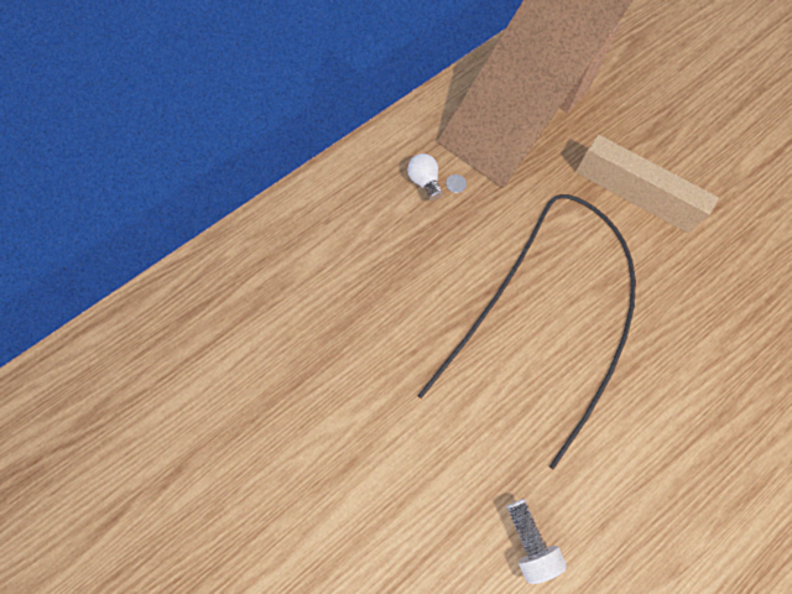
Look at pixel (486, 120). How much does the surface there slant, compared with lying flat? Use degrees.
38
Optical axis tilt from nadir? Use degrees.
19
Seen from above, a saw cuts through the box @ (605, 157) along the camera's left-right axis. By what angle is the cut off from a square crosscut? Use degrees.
57
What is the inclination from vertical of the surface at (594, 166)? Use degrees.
0
